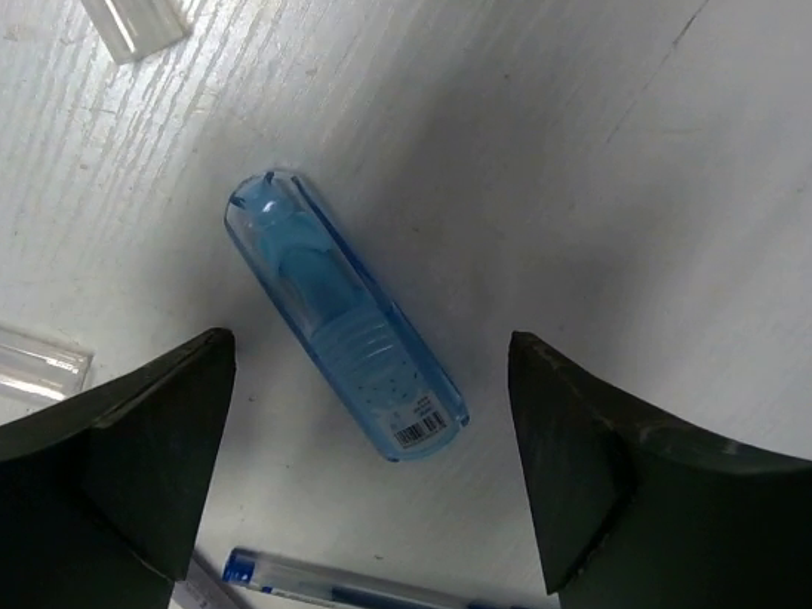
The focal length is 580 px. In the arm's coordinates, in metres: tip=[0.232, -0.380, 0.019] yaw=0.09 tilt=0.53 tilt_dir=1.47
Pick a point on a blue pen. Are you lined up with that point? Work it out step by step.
Blue pen: pixel (260, 572)
Where the gripper would land: (368, 343)
Offset right in the picture ~ -0.035 m
Offset up in the picture ~ -0.080 m
Picture right, in the arm's axes = (cos(yaw), sin(yaw)) = (cos(0.09), sin(0.09)) = (0.996, 0.090)
Picture up, in the arm's axes = (-sin(yaw), cos(yaw)) = (-0.090, 0.996)
Move = offset right * picture right + offset up * picture up = -0.035 * (0.996, 0.090) + (-0.080) * (-0.090, 0.996) = (-0.028, -0.083) m
New position = tip + move = (0.232, -0.380) + (-0.028, -0.083) = (0.204, -0.463) m
Length of the move = sqrt((-0.028)**2 + (-0.083)**2) = 0.088 m
Lined up (within 0.02 m)? 0.088 >= 0.02, so no
